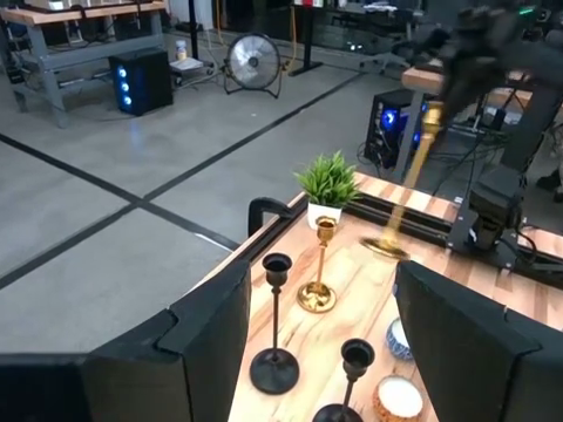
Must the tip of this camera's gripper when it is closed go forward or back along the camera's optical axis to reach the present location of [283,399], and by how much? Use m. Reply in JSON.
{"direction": "forward", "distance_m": 0.409}

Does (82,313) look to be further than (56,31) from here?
No

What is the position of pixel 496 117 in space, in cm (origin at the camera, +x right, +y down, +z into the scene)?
(182.8, -79.2, 315.9)

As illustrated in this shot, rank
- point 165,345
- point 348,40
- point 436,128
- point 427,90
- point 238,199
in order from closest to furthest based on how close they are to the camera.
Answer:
point 165,345
point 436,128
point 427,90
point 238,199
point 348,40

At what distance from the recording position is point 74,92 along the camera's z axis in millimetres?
4238

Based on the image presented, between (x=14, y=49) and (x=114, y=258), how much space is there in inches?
114.51

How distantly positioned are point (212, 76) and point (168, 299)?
3859 millimetres

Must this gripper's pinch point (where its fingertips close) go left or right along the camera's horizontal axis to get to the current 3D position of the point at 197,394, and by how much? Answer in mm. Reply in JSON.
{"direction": "left", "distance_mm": 27}

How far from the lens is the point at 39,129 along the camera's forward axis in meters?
3.406

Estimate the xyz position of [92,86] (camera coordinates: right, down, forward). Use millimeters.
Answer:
(-2193, -1448, 4437)

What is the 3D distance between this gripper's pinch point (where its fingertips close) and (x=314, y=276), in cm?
62.3

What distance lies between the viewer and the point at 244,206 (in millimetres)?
2515

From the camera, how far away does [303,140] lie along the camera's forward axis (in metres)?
3.457

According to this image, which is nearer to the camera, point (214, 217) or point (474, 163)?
point (214, 217)

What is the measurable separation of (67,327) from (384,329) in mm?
1544

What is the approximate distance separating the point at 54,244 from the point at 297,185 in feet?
5.146

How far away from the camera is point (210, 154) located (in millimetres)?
3152

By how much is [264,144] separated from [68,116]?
194.3 cm

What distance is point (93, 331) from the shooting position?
64.77 inches

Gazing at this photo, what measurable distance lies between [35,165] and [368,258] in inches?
115.43

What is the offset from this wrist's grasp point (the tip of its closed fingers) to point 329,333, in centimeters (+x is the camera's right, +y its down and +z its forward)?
(6.5, 17.9, 50.4)

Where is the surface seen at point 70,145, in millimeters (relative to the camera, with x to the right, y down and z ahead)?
(-1730, -535, 3152)

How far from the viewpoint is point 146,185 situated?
8.849ft

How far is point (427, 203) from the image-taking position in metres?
0.944

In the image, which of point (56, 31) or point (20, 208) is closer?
point (20, 208)

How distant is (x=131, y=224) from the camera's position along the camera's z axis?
2.307 m

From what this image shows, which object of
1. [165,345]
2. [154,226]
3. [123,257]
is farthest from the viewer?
[154,226]
